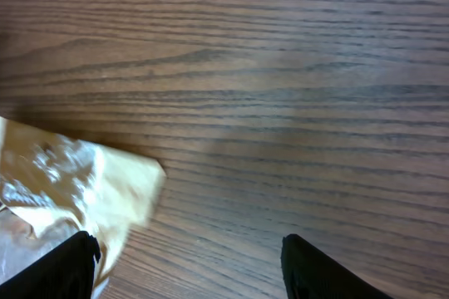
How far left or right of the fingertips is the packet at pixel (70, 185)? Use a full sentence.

With respect to the gripper tips, the lateral displacement of the packet at pixel (70, 185) is 9.3 cm to the left.

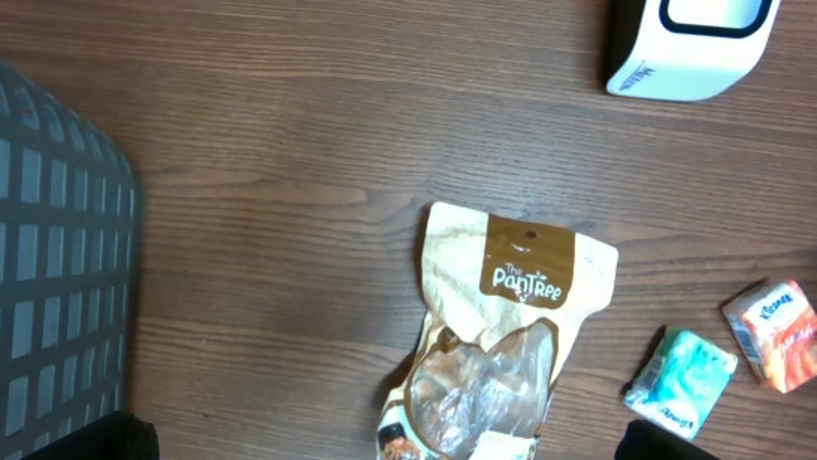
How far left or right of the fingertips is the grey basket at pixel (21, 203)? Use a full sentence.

With respect to the gripper tips, the lateral displacement of the grey basket at pixel (21, 203) is 16.7 cm to the left.

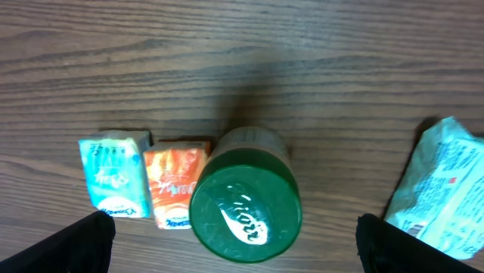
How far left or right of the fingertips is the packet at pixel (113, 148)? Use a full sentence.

With respect to the gripper tips, the lateral displacement of the packet at pixel (113, 148) is 10.1 cm to the left.

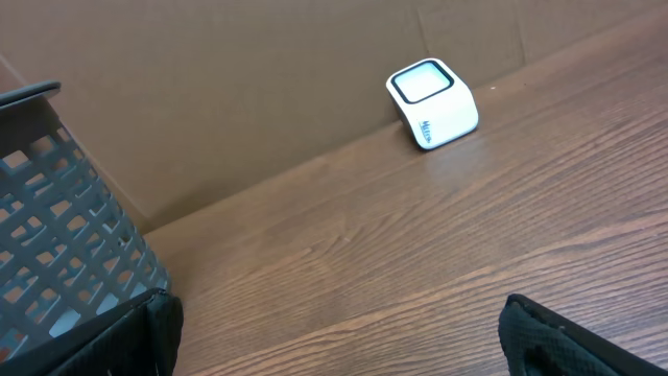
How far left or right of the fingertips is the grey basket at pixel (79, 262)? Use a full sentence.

With respect to the gripper tips, the lateral displacement of the grey basket at pixel (79, 262) is 23.4 cm to the left.

